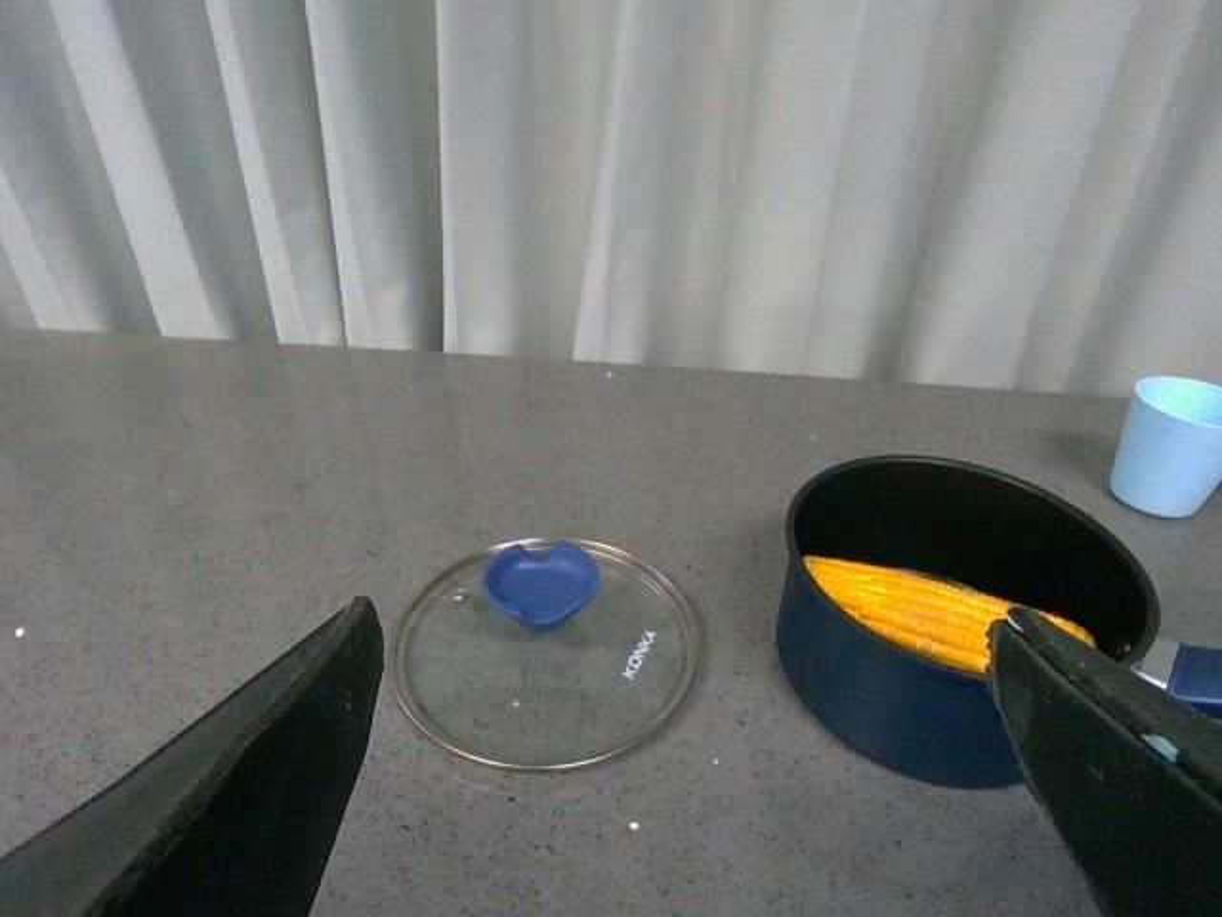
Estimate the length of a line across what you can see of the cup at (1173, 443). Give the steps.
True size ≈ 10.6 cm
Edge pixels: (1156, 515), (1190, 378)
Size in pixels = sqrt((1190 - 1156)^2 + (515 - 378)^2) = 141 px
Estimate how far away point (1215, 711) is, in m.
0.316
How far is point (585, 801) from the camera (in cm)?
34.3
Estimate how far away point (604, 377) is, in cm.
73.1
